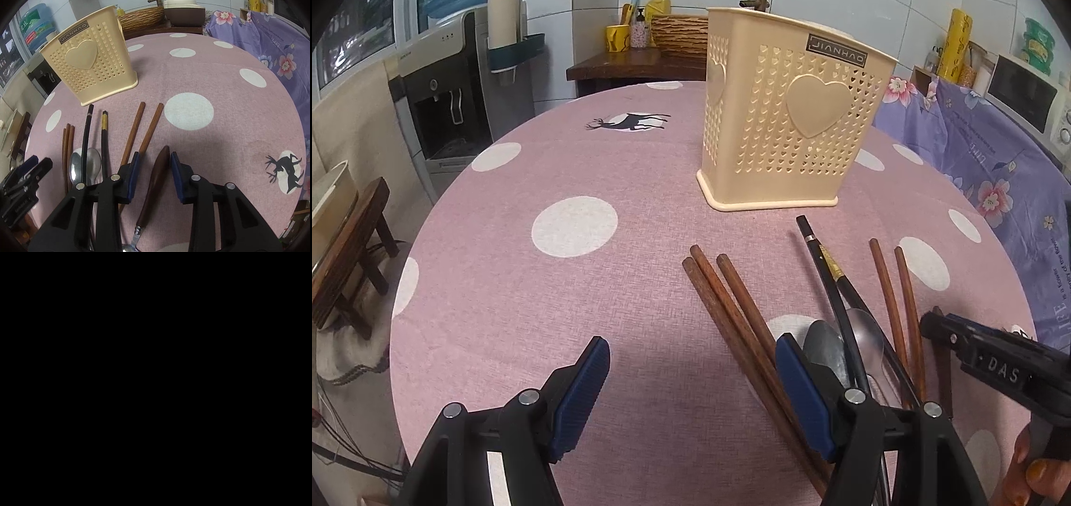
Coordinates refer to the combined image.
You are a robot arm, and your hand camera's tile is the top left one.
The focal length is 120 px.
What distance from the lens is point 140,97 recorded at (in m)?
0.19

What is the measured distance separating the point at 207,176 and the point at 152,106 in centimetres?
12.2

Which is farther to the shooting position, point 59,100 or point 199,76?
point 59,100

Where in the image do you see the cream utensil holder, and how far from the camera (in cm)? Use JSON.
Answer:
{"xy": [90, 68], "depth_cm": 15.8}

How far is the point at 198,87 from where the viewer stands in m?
0.18

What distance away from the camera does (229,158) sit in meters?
0.11

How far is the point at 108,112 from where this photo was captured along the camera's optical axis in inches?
7.50

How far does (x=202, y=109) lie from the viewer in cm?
15.8

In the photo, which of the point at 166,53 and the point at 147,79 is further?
the point at 166,53

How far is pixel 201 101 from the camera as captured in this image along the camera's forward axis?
0.17 metres

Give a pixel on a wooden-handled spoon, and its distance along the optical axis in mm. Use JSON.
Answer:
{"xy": [158, 174], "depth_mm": 116}

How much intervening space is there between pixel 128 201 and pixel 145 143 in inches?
3.31

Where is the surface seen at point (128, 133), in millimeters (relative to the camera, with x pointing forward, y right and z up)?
(159, -37, -12)

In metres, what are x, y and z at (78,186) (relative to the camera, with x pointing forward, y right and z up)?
(0.061, -0.053, -0.042)

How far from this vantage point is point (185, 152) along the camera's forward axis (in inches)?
5.14

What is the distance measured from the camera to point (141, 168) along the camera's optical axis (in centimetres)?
12.9

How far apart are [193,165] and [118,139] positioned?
10.3cm

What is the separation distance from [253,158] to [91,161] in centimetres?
20.7

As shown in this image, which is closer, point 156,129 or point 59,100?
point 156,129
